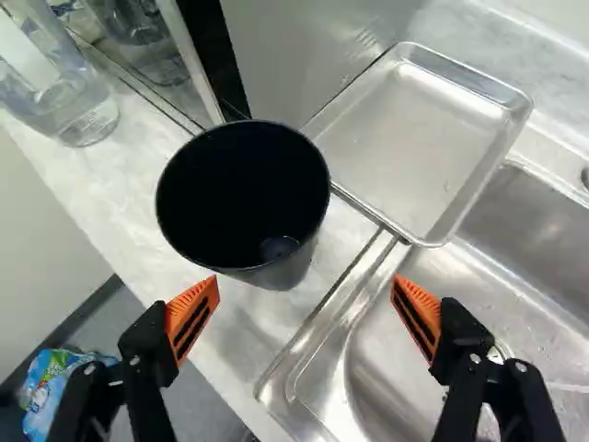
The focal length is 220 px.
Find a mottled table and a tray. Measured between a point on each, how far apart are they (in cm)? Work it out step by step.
Mottled table: pixel (243, 337), depth ≈ 24.0 cm
Tray: pixel (414, 137), depth ≈ 32.3 cm
Difference in the image plane ≈ 34.6 cm
Depth difference = 32.3 − 24.0 = 8.3 cm
Distance = √(difference in the image plane² + depth difference²) = √(34.6² + 8.3²) = 35.6 cm
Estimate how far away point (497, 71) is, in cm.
33.6
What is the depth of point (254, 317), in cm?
24.7
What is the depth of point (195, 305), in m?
0.143
